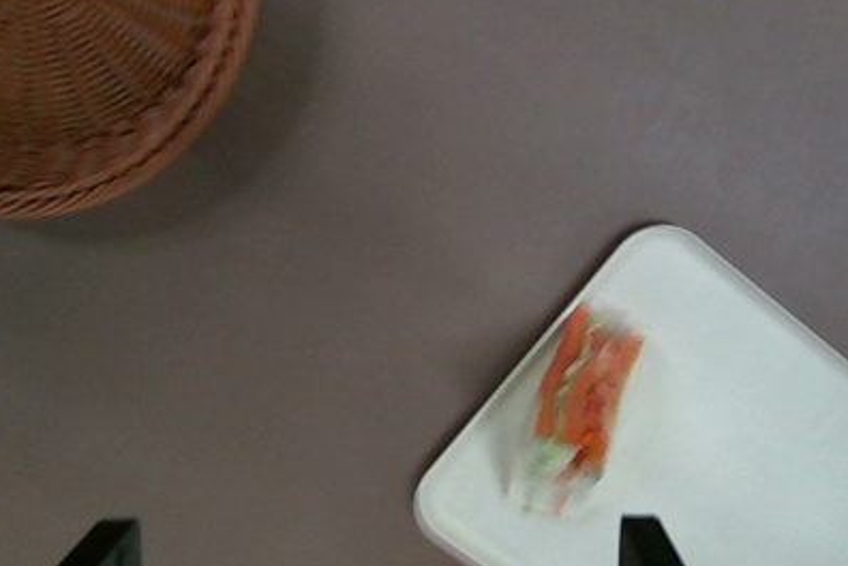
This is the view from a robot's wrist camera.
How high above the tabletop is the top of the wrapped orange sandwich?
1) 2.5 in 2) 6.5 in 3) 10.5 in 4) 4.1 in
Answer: 4
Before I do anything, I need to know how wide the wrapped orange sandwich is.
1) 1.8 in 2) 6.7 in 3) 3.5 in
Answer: 1
